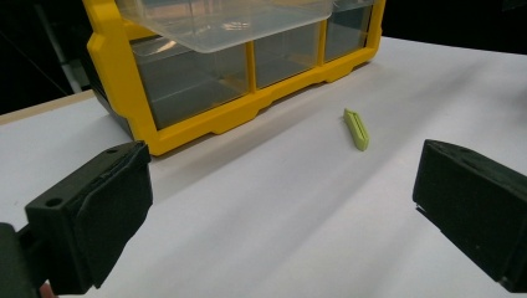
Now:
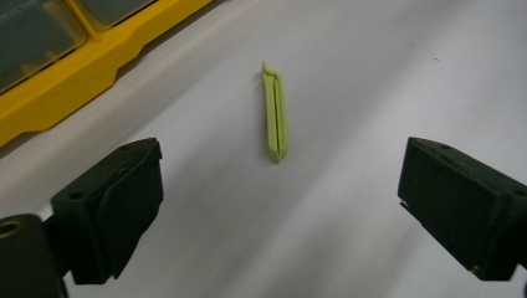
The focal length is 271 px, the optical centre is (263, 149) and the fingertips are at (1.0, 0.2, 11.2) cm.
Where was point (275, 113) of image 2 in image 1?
[358, 126]
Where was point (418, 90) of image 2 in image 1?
[439, 126]
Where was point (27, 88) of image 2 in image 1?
[213, 112]
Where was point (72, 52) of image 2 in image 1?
[240, 97]
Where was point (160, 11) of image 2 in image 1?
[288, 83]
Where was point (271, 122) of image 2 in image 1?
[357, 129]
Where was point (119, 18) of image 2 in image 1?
[265, 85]
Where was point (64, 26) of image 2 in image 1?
[234, 88]
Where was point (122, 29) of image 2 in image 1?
[266, 89]
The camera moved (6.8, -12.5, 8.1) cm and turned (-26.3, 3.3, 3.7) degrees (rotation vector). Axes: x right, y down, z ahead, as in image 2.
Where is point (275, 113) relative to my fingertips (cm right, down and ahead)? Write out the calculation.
Same point in image 1: (358, 126)
Lens distortion: small
Without the rotation = (358, 126) rotated by (26.3, -3.3, -3.7) degrees = (349, -20)
Parallax in y = -20 - 113 = -133 px
Pixels from centre = -20 - 149 = -169 px
Depth = (focal length * move down - pixels from centre * move ahead) / parallax = (271 * (-12.5) - (-169) * 8.1) / (-133) = (-3387.5 - (-1368.9)) / (-133) = -2018.6 / (-133) = 15.2 cm
Right of the camera = (x - centre x) * depth / focal length = (275 - 263) * 15.2 / 271 = 0.7 cm
Down from the camera = (y - centre y) * depth / focal length = (113 - 149) * 15.2 / 271 = -2.0 cm
Offset = (right, down, depth) - fingertips = (0.7, -2.0, 15.2) - (1.0, 0.2, 11.2) = (-0.3, -2.2, 4.0) cm
Between the fingers? no
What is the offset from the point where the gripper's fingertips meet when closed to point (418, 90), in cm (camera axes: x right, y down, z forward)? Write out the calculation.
Same point in image 1: (439, 126)
Lens distortion: small
Without the rotation = (439, 126) rotated by (26.3, -3.3, -3.7) degrees = (439, -24)
Parallax in y = -24 - 90 = -114 px
Pixels from centre = -24 - 149 = -173 px
Depth = (focal length * move down - pixels from centre * move ahead) / parallax = (271 * (-12.5) - (-173) * 8.1) / (-114) = (-3387.5 - (-1401.3)) / (-114) = -1986.2 / (-114) = 17.4 cm
Right of the camera = (x - centre x) * depth / focal length = (418 - 263) * 17.4 / 271 = 10.0 cm
Down from the camera = (y - centre y) * depth / focal length = (90 - 149) * 17.4 / 271 = -3.8 cm
Offset = (right, down, depth) - fingertips = (10.0, -3.8, 17.4) - (1.0, 0.2, 11.2) = (9.0, -4.0, 6.2) cm
Between the fingers? no
